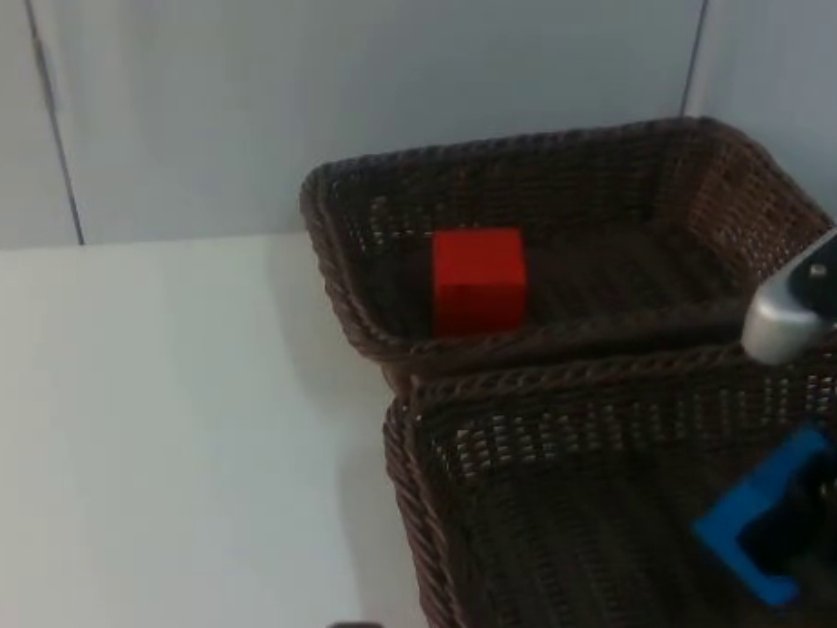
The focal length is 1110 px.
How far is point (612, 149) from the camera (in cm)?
71.4
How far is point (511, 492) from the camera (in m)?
0.562
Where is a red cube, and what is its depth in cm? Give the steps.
Pixel: (478, 264)
Endpoints: (434, 283), (525, 283)
Size in the image = 525 - 434 = 91 px
Physical size ≈ 4.9 cm
Depth = focal length × physical size / size in the image = 1110 × 4.9 / 91 = 59.8 cm
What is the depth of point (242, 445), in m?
0.607
